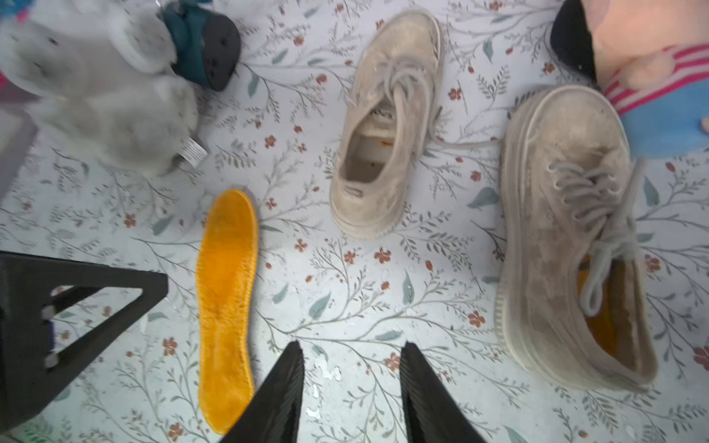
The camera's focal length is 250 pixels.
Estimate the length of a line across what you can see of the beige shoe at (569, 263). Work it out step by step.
True size ≈ 23.2 cm
Edges: (556, 88), (579, 388)
Size in pixels = √((579 - 556)² + (388 - 88)²) = 301 px
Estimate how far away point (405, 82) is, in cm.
21.9
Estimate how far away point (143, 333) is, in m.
0.29
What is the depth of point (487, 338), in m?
0.23
